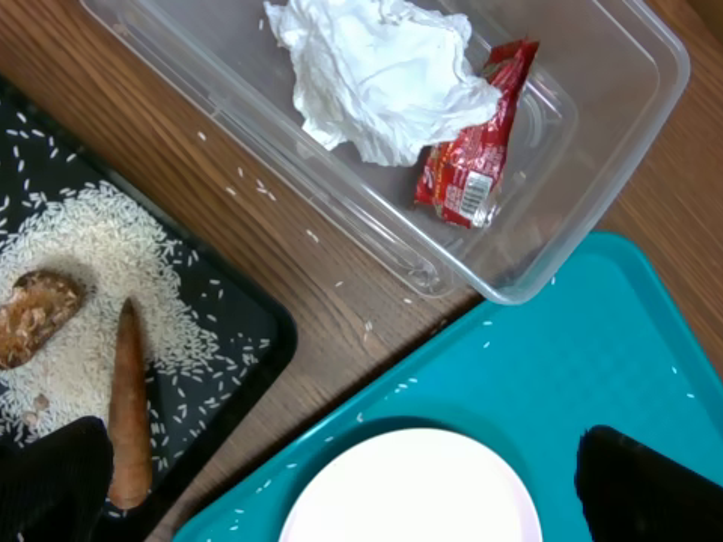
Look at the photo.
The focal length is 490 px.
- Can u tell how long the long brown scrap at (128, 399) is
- 12.5 cm.
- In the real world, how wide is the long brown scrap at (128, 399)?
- 2.1 cm.
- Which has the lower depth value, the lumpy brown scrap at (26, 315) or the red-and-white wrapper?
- The lumpy brown scrap.
